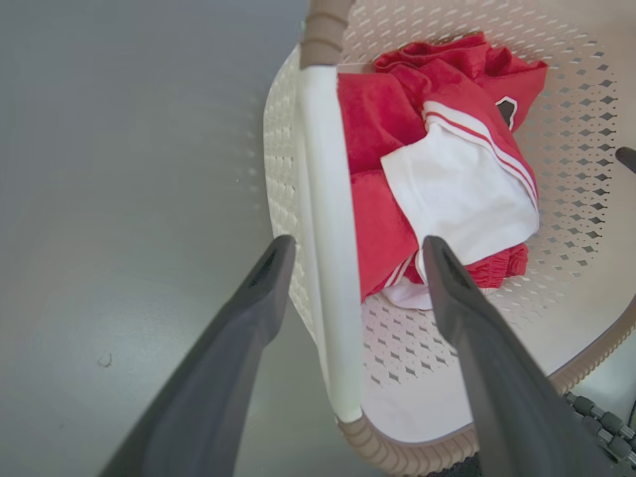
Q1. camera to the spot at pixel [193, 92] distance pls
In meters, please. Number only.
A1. 0.21

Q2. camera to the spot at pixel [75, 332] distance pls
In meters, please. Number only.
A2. 0.21

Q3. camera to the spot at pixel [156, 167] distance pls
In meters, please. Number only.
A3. 0.21

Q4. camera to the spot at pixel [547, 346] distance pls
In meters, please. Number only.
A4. 0.21

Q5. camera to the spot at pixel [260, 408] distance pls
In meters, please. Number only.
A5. 0.28

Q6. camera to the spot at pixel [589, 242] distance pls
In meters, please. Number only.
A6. 0.23

